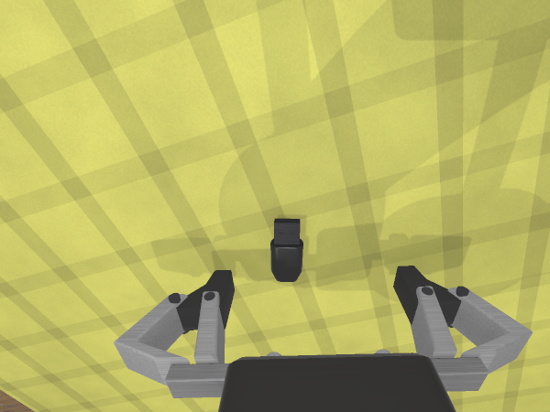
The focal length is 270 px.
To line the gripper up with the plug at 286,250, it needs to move 1.4cm to the left.
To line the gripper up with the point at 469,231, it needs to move 7.6cm to the right.
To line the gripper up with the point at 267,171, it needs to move 2.2cm to the left.
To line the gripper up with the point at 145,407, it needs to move 13.1cm to the left.
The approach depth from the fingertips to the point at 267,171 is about 0.9cm.
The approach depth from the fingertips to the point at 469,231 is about 0.8cm.
